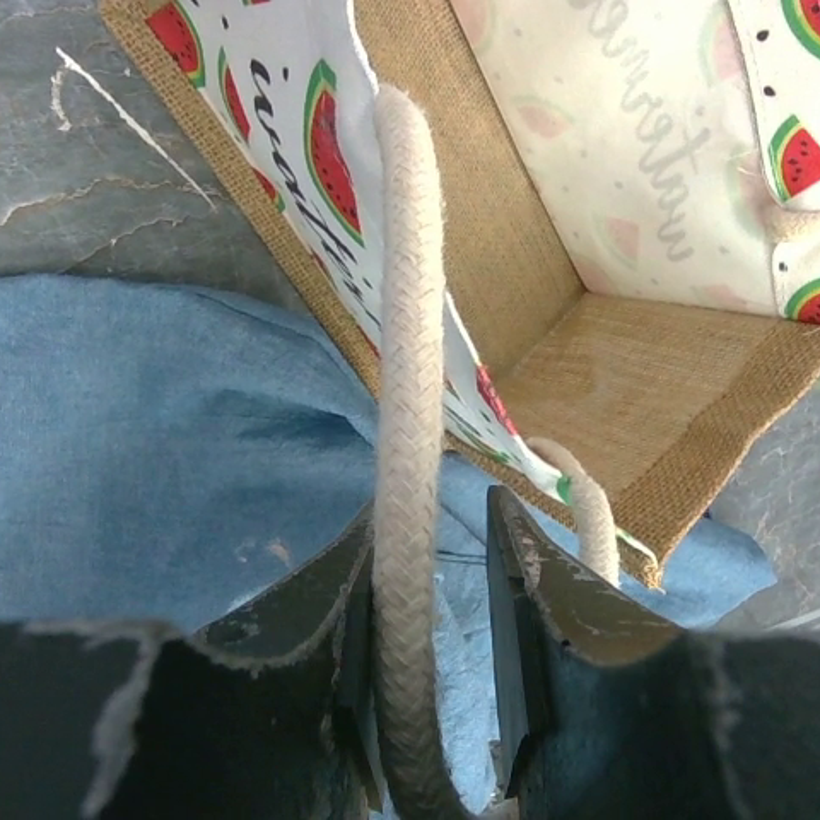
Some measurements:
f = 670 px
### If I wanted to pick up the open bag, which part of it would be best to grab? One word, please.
Handle

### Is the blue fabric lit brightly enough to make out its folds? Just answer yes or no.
Yes

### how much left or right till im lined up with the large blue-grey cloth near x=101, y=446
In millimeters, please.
left 127 mm

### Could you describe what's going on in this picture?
A dark two-fingered gripper reaches in from the bottom of the view, with a thick off-white rope handle running down between its fingers. Beyond it is an open tan, burlap-like bag with white panels printed with red watermelon slices and lettering. A blue cloth lies rumpled beside and under the bag on a grey, stone-look surface.

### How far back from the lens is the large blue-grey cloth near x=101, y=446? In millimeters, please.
246 mm

